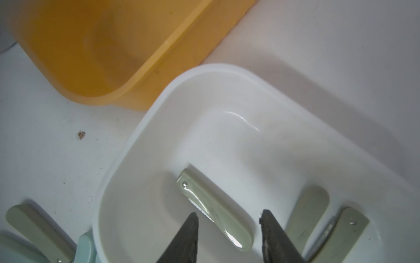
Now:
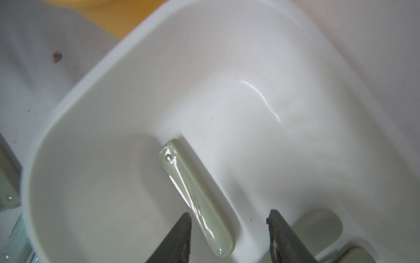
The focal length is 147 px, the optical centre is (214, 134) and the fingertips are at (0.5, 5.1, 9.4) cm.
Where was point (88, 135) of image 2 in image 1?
[127, 183]
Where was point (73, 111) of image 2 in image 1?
[118, 168]
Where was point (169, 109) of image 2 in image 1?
[176, 147]
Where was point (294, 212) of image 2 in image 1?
[293, 194]
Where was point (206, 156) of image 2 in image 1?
[212, 174]
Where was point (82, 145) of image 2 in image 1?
[123, 191]
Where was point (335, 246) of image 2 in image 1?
[331, 213]
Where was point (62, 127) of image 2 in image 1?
[112, 181]
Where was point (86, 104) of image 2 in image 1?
[125, 161]
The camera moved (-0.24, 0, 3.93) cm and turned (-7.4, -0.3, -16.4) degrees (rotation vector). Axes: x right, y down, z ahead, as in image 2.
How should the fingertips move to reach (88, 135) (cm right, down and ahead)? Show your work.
In image 1: (127, 183)
Lens distortion: small
Corrected for the turn = (127, 183) rotated by (7.4, 0.3, 16.4) degrees = (123, 137)
Shift in x = 123 − 88 = 35 px
Pixels from centre = 123 − 214 = -91 px
Depth = (focal length × move right − pixels from centre × move ahead) / shift = (147 × (-0.24) − (-91) × 3.93) / 35 = (-35.28 − (-357.63)) / 35 = 322.35 / 35 = 9.2 cm
Right of the camera = (x − centre x) × depth / focal length = (88 − 214) × 9.2 / 147 = -7.9 cm
Down from the camera = (y − centre y) × depth / focal length = (135 − 134) × 9.2 / 147 = 0.1 cm
From the fingertips = (right, down, depth) − fingertips = (-7.9, 0.1, 9.2) − (0.5, 5.1, 9.4) = (-8.4, -5.0, -0.2) cm
Between the fingers? no
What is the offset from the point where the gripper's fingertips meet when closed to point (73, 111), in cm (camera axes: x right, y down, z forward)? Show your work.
In image 1: (118, 168)
Lens distortion: small
Corrected for the turn = (118, 168) rotated by (7.4, 0.3, 16.4) degrees = (117, 121)
Shift in x = 117 − 73 = 44 px
Pixels from centre = 117 − 214 = -97 px
Depth = (focal length × move right − pixels from centre × move ahead) / shift = (147 × (-0.24) − (-97) × 3.93) / 44 = (-35.28 − (-381.21)) / 44 = 345.93 / 44 = 7.9 cm
Right of the camera = (x − centre x) × depth / focal length = (73 − 214) × 7.9 / 147 = -7.6 cm
Down from the camera = (y − centre y) × depth / focal length = (111 − 134) × 7.9 / 147 = -1.2 cm
From the fingertips = (right, down, depth) − fingertips = (-7.6, -1.2, 7.9) − (0.5, 5.1, 9.4) = (-8.1, -6.3, -1.5) cm
Between the fingers? no
